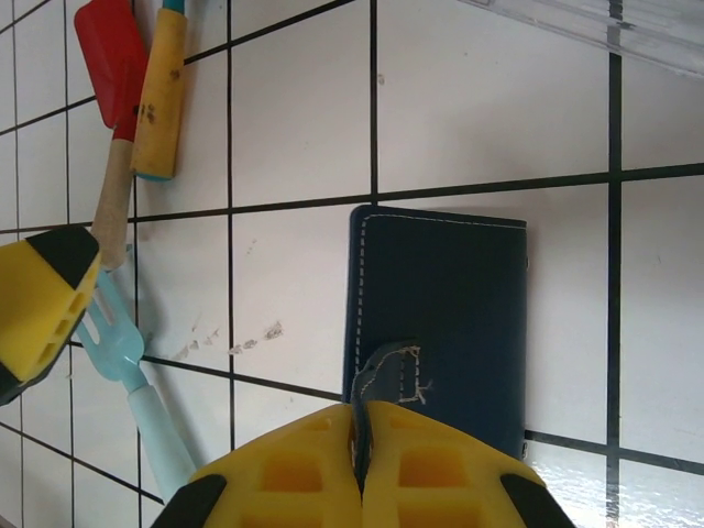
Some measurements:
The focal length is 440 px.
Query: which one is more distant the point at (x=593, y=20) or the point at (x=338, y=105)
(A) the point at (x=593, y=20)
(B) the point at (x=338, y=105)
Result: (B)
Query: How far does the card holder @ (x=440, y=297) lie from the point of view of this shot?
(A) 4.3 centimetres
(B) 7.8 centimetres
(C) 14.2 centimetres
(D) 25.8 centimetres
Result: (C)
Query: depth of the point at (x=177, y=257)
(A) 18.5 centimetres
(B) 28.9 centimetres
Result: (B)
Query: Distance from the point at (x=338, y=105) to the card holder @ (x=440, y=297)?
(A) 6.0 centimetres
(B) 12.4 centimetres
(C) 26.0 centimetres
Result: (B)
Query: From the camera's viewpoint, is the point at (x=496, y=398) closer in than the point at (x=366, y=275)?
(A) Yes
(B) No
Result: (B)
